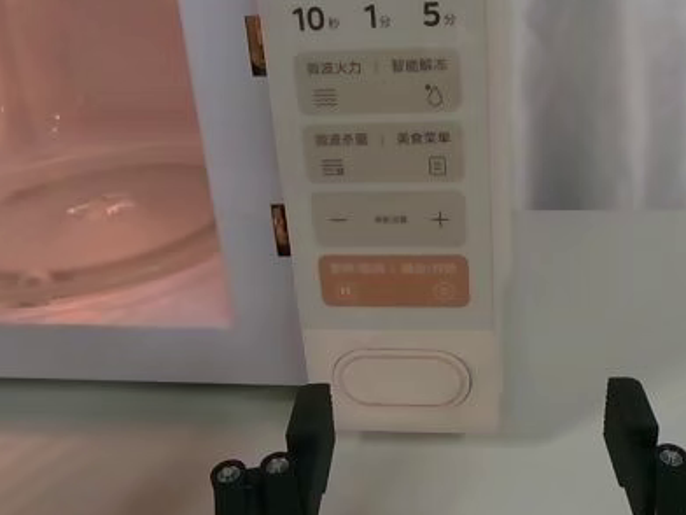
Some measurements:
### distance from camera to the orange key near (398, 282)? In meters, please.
0.270 meters.

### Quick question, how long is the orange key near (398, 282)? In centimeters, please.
5.8 centimeters.

